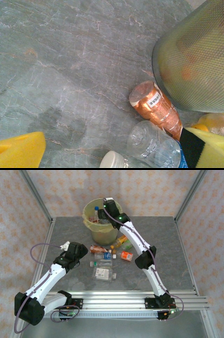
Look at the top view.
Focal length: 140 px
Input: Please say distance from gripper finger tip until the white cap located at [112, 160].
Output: The gap is 13.1 centimeters.
